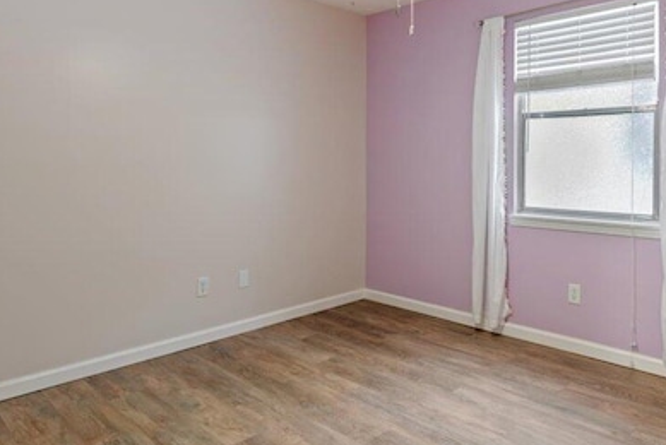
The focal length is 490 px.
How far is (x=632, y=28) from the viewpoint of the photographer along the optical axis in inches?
108

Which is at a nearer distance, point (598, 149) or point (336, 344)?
point (598, 149)

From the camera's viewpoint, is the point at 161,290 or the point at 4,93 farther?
the point at 161,290

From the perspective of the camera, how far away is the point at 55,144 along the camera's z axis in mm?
3079

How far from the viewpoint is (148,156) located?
135 inches

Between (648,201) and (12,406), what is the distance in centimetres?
375

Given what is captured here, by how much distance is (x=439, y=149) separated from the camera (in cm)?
399

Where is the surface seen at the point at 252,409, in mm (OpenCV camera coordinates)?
(-389, 951, 2783)

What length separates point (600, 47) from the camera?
291cm

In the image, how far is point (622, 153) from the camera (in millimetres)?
2921

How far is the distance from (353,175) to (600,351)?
8.23ft

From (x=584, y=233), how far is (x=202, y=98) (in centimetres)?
280

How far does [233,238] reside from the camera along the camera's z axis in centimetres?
388

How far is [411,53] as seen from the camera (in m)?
4.09

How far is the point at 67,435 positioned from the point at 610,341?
119 inches

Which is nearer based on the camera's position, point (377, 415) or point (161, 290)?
point (377, 415)

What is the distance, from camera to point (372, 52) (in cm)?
447

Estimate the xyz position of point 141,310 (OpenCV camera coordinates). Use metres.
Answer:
(-1.20, 0.54, 3.52)

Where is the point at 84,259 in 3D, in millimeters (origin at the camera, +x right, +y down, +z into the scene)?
(-1447, 195, 3264)

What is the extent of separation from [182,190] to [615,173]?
115 inches

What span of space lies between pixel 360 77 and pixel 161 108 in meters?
1.86
